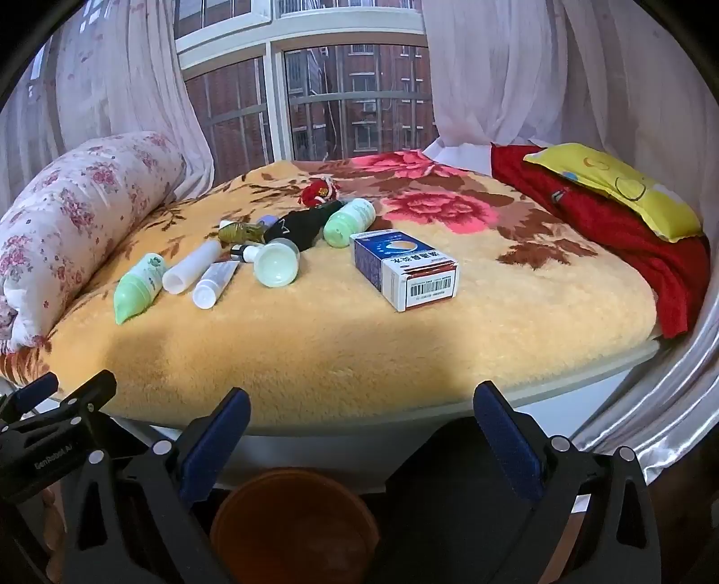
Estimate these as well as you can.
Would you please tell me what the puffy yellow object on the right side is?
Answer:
It appears to be a yellow pillow or cushion.
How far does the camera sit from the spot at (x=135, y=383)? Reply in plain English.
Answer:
It's roughly 7.0 in from the lens.
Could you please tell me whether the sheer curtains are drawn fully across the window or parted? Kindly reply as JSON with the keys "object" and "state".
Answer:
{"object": "curtains", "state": "parted"}
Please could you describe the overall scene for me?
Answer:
The photo shows a padded surface by a window, covered with a fuzzy yellow blanket that has a pink and brown floral pattern. Several bottles, a box and other small items are laid out on it, with a floral pillow at the left and red fabric at the right. Dark gripper parts are visible along the bottom, and a brick building can be seen outside.
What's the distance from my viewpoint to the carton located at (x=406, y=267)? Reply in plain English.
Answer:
Depth: 7.6 in.
